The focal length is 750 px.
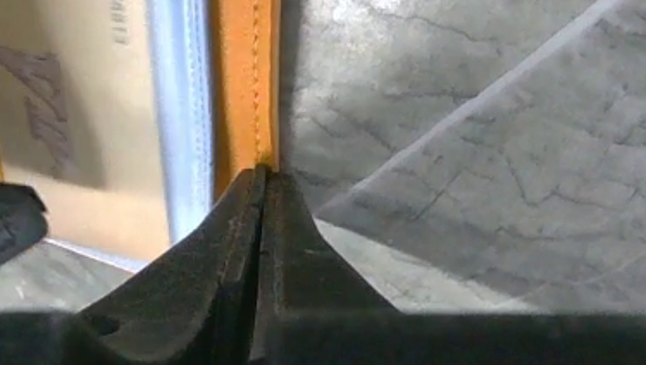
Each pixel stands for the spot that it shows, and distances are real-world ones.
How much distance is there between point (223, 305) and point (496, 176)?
65 mm

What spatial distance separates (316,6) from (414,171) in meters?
0.035

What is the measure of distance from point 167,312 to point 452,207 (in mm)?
71

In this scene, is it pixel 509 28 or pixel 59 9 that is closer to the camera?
pixel 509 28

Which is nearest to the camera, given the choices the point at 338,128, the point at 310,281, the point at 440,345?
the point at 440,345

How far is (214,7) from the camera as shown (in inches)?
5.21

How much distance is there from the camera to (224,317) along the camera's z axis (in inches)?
3.17

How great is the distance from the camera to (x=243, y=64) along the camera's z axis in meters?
0.137

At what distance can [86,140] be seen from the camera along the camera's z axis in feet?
0.519

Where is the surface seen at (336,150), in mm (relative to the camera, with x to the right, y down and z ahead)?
(2, -6, 143)

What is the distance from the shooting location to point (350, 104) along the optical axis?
0.445ft

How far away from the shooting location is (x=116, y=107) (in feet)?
0.493

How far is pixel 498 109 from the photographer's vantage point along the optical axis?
0.124 metres

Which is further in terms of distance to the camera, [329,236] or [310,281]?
[329,236]

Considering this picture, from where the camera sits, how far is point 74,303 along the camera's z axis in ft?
0.702

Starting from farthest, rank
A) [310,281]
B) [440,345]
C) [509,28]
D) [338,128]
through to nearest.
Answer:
[338,128] > [509,28] > [310,281] > [440,345]

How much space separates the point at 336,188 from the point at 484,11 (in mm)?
49

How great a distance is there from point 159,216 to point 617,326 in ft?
0.453

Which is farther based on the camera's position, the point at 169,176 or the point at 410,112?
the point at 169,176

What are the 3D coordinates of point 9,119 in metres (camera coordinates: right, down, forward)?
(-0.070, -0.014, 0.163)

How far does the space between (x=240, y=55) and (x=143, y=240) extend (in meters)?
0.055

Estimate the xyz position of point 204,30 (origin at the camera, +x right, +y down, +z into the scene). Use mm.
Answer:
(-22, -28, 133)

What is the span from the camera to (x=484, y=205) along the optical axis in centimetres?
13.5
